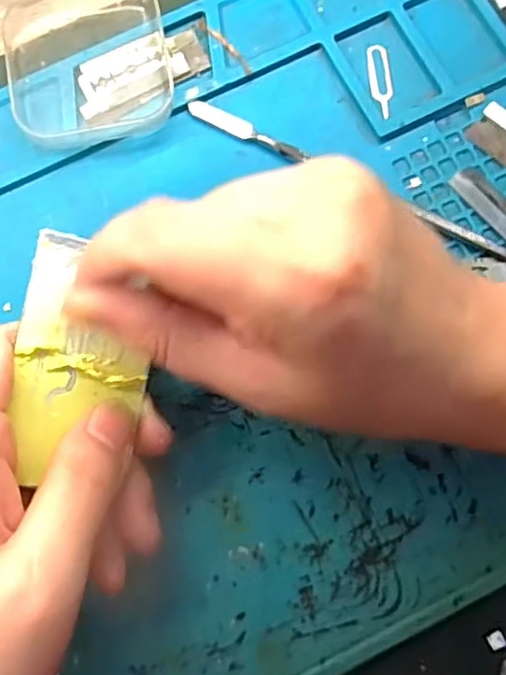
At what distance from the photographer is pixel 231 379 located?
0.632 feet

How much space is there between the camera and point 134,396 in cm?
22.3

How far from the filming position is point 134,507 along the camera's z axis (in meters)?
0.219

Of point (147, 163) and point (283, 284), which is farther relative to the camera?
point (147, 163)

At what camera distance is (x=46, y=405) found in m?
0.211

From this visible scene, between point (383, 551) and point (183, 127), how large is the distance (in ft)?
0.570

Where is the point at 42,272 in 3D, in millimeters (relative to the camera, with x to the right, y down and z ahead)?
(-68, -21, 209)

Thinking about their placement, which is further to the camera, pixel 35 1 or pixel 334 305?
pixel 35 1

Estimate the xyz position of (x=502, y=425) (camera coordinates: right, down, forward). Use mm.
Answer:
(70, 24, 203)

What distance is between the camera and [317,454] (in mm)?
250

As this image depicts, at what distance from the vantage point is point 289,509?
24.6 cm

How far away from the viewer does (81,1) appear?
10.73 inches

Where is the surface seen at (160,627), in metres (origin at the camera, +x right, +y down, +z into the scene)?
(-0.033, 0.098, 0.238)

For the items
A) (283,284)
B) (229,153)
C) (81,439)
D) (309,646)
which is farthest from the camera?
(229,153)

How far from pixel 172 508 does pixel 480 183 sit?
6.71 inches

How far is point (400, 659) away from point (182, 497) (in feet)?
0.294

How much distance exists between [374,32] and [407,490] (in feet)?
0.596

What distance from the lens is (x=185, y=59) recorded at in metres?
0.266

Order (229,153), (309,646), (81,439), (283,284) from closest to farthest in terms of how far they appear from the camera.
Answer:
(283,284)
(81,439)
(309,646)
(229,153)

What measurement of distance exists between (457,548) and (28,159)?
0.698 ft

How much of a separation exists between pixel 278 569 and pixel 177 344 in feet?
0.320

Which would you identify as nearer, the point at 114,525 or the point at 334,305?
the point at 334,305

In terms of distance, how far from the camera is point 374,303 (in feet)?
0.546
